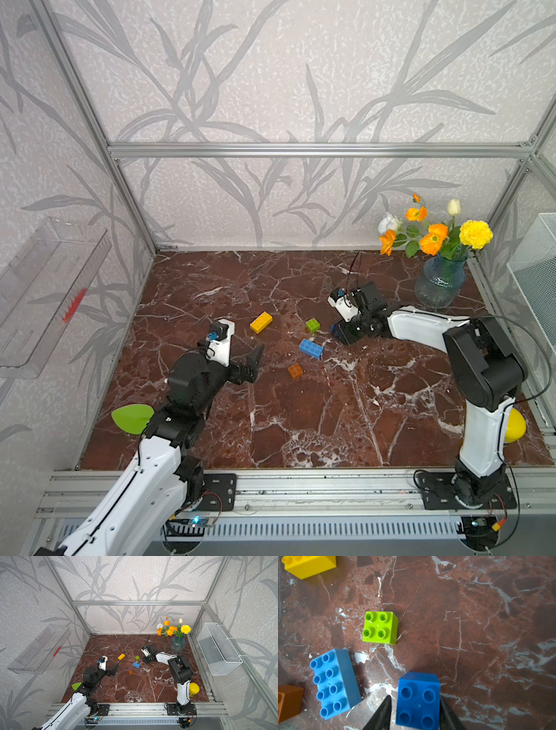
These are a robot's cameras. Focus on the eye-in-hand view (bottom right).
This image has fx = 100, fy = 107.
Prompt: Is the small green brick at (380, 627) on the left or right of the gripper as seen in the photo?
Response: left

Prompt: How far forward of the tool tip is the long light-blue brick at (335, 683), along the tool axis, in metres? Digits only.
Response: 0.012

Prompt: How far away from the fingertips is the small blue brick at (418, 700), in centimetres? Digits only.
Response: 2.6

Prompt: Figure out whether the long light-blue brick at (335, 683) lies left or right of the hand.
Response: left

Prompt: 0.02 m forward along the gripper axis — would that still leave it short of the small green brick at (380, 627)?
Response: yes

